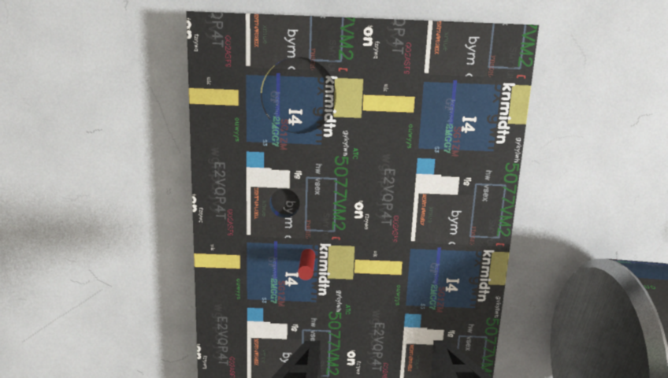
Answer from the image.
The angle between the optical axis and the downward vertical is 14 deg.
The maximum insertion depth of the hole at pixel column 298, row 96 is 0.003 m.
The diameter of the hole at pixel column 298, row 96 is 0.032 m.
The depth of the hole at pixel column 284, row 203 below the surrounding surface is 0.005 m.
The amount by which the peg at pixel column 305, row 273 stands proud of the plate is 0.020 m.
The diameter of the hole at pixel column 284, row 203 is 0.013 m.
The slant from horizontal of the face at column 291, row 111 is 0 deg.
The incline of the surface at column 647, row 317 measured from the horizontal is 65 deg.
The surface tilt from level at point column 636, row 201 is 0 deg.
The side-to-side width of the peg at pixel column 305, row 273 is 0.006 m.
